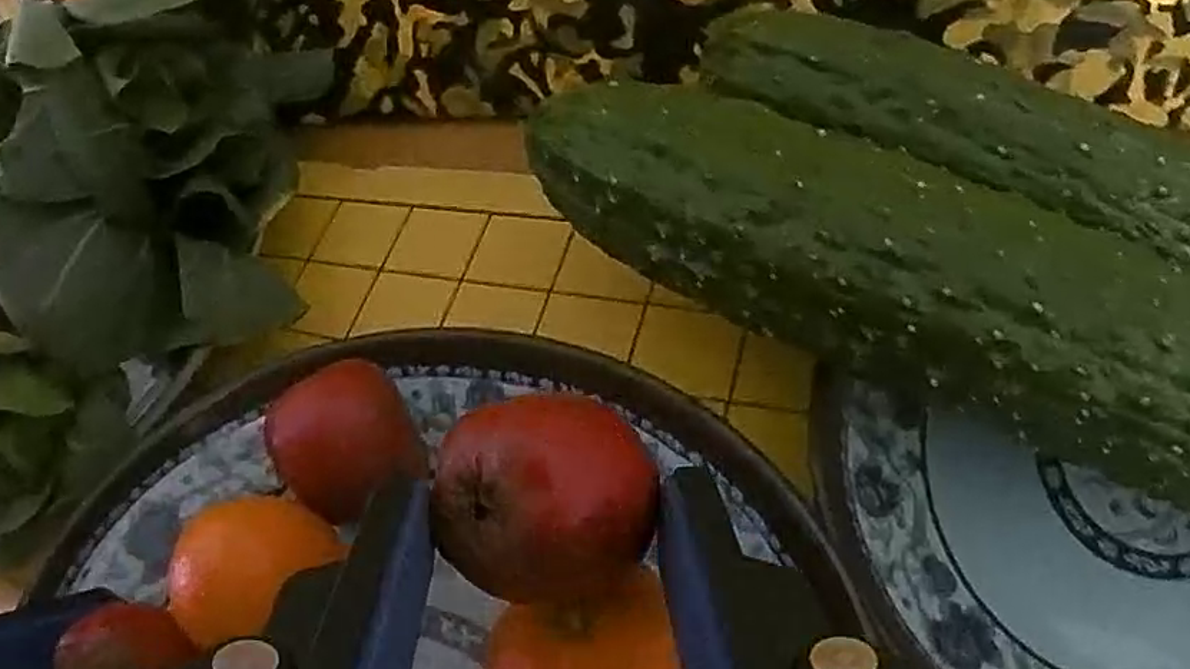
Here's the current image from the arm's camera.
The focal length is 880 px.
> Reading across the image the way English is read, which one comes earlier, the red apple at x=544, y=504 or the orange at x=242, y=549?
the orange
> If the orange at x=242, y=549 and the red apple swapped places, on which side of the orange at x=242, y=549 would the red apple then be in the image, left or right?
left
> To lose sight of the blue patterned plate at x=1037, y=582 as quickly as possible by panning, which way should the camera go, left or right?
left
